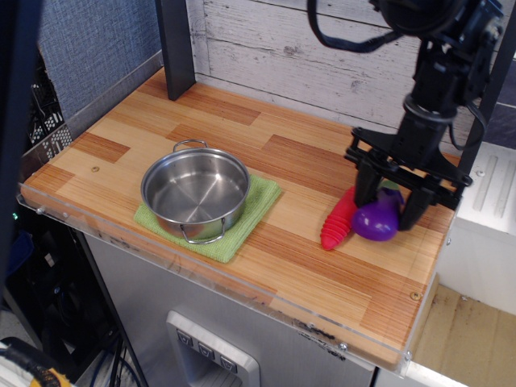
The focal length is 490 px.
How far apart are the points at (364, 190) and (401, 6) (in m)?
0.21
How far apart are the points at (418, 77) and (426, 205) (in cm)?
10.4
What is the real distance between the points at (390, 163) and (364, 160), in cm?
2.4
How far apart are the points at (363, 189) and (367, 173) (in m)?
0.02
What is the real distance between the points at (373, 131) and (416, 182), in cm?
5.6
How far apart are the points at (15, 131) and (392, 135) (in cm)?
34.0
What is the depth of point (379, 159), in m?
0.42
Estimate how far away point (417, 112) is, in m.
0.36
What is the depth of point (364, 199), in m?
0.43
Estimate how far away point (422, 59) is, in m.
0.36
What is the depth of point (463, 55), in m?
0.37
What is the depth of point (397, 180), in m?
0.41
